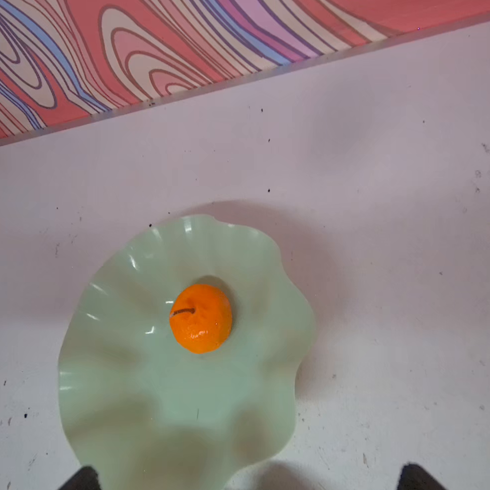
[request] In a top-bottom mirrored copy of this photo, which side shows the fruit bowl at pixel (171,417), right or left?
(1) left
(2) right
[reply] 1
[request] Would lifting the fruit bowl at pixel (171,417) straight up in the picture leave it on the left side of the image?
(1) yes
(2) no
[reply] 1
